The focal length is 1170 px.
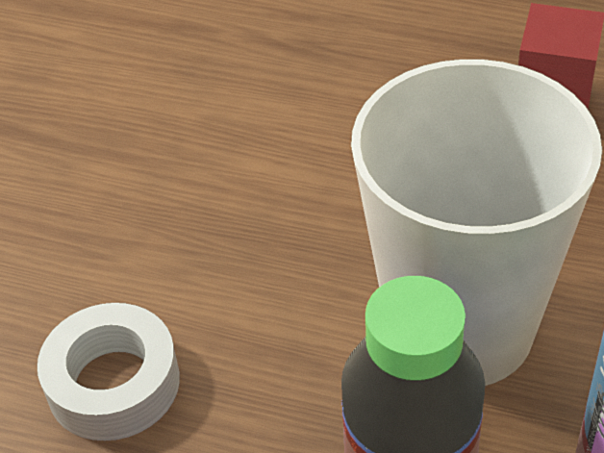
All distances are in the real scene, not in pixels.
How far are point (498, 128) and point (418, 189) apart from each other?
0.138 ft

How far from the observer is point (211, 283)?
518mm

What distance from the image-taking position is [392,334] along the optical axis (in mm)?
349

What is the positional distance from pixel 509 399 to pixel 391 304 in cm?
13.5

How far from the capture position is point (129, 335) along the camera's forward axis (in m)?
0.484

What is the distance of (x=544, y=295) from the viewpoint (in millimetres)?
438

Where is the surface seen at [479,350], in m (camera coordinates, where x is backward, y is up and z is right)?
(-0.449, -0.048, 0.068)

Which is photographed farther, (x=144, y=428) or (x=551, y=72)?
(x=551, y=72)

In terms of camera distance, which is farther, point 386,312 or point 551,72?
point 551,72

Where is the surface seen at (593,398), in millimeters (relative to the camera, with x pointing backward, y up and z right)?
(-364, -54, 91)

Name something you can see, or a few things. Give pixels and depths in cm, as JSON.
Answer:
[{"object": "cup", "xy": [477, 175], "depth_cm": 47.4}, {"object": "bottle", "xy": [413, 376], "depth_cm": 35.2}]

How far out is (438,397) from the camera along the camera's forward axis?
1.177ft

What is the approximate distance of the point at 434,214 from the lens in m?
0.487

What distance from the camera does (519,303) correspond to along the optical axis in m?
0.427

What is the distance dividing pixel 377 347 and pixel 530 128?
0.138m

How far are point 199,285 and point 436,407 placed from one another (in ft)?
0.600

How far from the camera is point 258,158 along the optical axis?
56.9 centimetres

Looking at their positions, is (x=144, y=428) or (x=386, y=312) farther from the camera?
(x=144, y=428)
